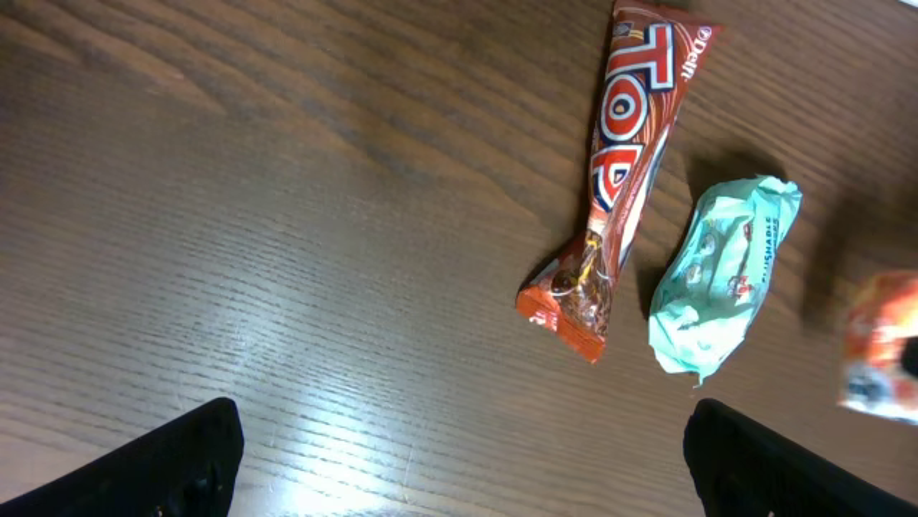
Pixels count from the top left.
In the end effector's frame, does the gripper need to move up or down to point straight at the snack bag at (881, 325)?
down
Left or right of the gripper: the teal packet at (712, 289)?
right
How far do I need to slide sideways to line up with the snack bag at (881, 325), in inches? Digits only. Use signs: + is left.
-8.4
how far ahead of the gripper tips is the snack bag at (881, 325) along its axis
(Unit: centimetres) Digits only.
12.6
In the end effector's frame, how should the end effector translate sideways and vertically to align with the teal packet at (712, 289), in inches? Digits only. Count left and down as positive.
-5.2, 1.9
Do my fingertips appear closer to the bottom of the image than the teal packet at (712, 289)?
yes
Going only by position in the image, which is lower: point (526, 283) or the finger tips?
the finger tips
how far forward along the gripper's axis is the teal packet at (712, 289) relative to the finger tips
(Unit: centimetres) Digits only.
14.1
